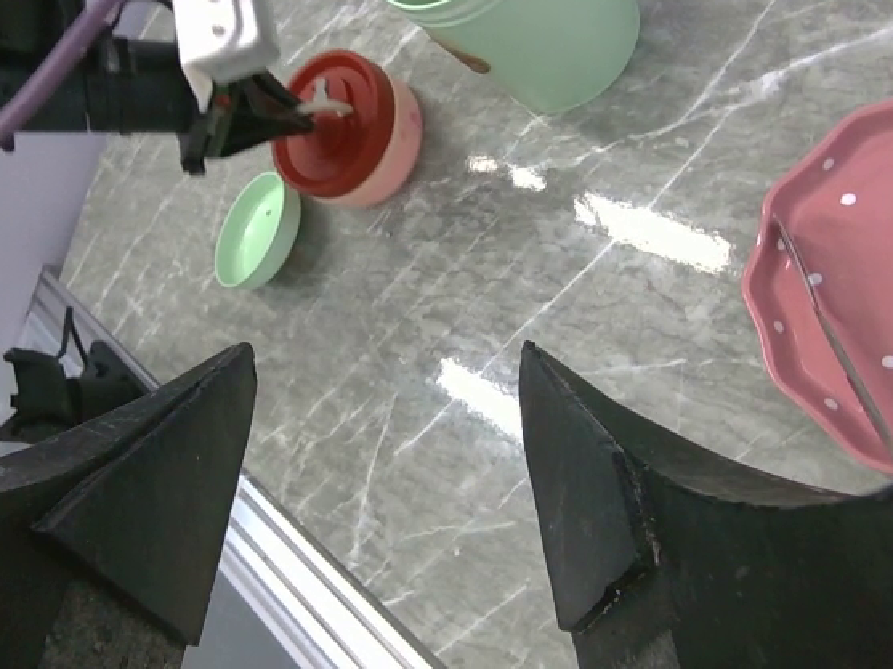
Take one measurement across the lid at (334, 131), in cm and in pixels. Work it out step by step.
Real size ≈ 11.3 cm
Endpoints: (317, 196), (355, 54)
Apparent size = √((355 − 317)² + (196 − 54)²) = 147 px
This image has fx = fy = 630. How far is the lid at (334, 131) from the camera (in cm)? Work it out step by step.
Distance from the camera = focal length × real size / apparent size = 630 × 11.3 / 147 = 48.4 cm
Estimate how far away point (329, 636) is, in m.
0.500
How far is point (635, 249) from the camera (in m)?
0.397
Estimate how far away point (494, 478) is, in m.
0.434
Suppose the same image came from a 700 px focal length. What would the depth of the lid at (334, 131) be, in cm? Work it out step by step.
Distance from the camera = focal length × real size / apparent size = 700 × 11.3 / 147 = 53.8 cm
